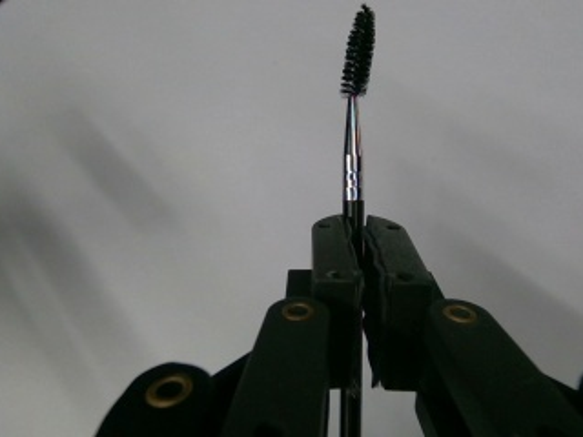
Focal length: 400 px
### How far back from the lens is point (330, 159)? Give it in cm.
roughly 20.4 cm

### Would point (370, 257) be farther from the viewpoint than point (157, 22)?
nope

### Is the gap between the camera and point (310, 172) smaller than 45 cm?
yep

